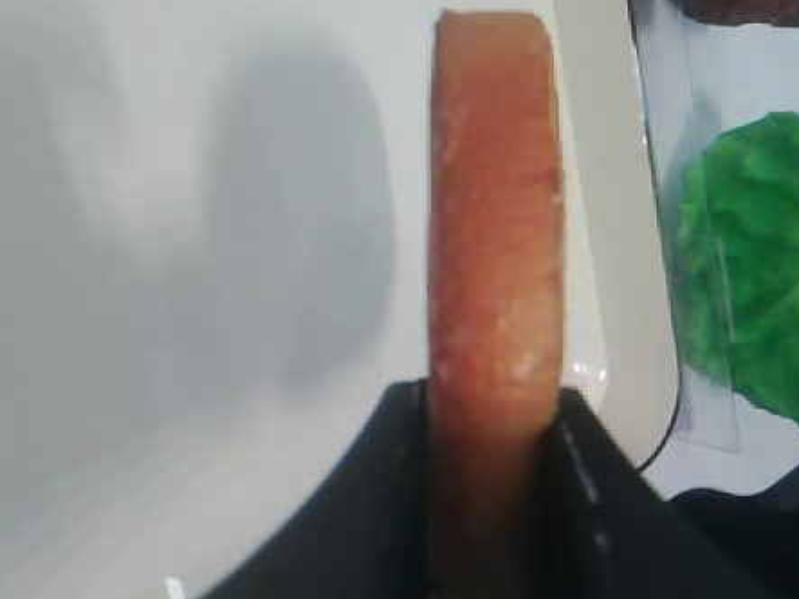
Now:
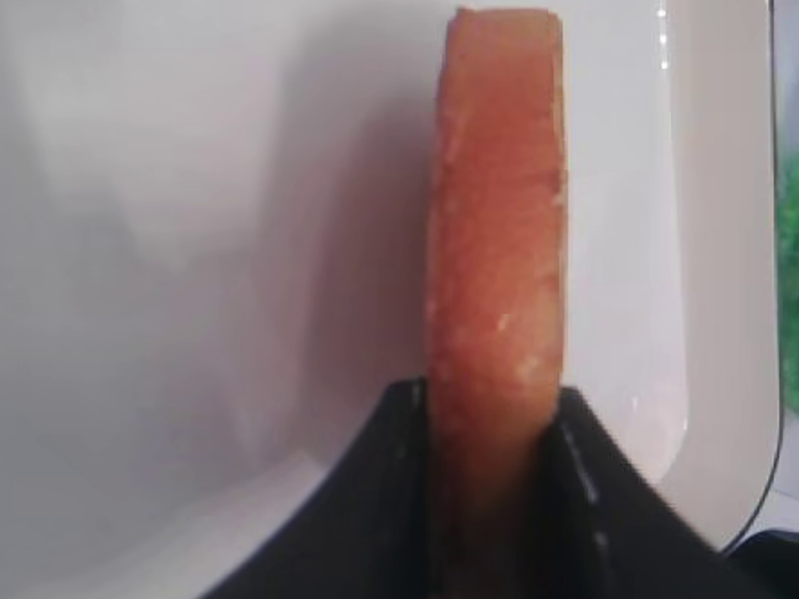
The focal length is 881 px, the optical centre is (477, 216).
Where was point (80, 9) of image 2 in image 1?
[111, 52]
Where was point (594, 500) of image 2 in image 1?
on the gripper
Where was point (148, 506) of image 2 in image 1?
[161, 391]
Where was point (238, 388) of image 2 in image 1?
[224, 313]
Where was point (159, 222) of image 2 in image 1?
[165, 193]
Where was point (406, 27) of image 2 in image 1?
[341, 62]
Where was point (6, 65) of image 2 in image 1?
[65, 88]
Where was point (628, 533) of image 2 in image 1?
on the gripper
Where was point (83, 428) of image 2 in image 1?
[116, 330]
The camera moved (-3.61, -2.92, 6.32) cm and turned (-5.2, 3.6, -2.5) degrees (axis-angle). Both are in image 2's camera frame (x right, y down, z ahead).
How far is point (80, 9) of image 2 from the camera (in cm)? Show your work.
Match in image 1: (111, 52)
Lens distortion: small
Corrected for the turn = (111, 52) rotated by (5.2, -3.6, 2.5) degrees = (45, -57)
Shift in y = -57 - 9 = -66 px
Pixels from centre = -57 - 216 = -273 px
Depth = (focal length · move down - pixels from centre · move ahead) / shift = (881 · (-2.92) - (-273) · 6.32) / (-66) = (-2572.52 - (-1725.36)) / (-66) = -847.16 / (-66) = 12.8 cm
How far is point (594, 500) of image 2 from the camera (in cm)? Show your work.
Match in image 1: it moves with the camera, so can't triangulate
Estimated depth ≈ 8.6 cm
